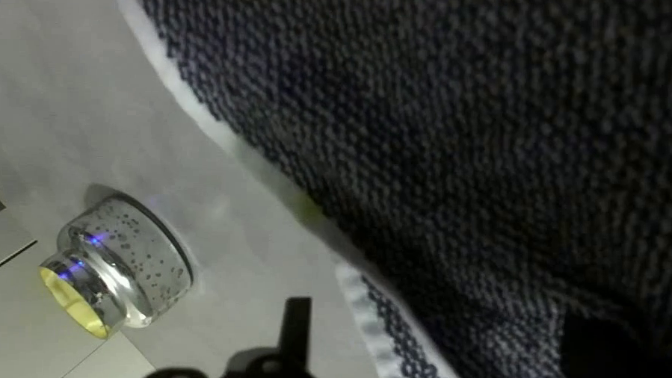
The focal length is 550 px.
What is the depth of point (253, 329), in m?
0.361
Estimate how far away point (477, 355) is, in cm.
20.2
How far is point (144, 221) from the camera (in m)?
0.337
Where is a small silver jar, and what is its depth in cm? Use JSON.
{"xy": [114, 273], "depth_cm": 32.3}
